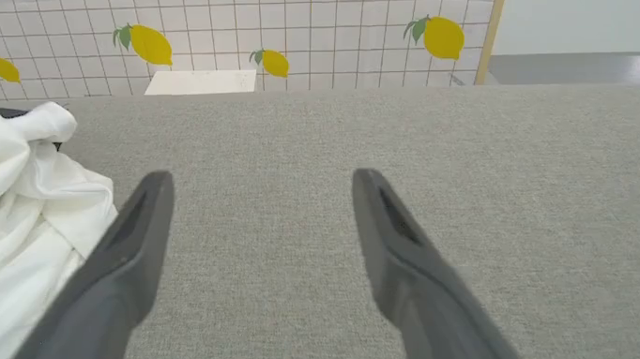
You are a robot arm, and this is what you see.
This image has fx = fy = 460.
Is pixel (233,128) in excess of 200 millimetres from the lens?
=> Yes.
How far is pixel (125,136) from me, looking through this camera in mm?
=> 383 millimetres.
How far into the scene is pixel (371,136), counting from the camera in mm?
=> 387 millimetres.
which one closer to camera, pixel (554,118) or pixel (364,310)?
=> Pixel (364,310).
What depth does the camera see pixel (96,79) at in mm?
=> 949 millimetres.
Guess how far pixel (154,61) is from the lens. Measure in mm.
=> 934 millimetres.
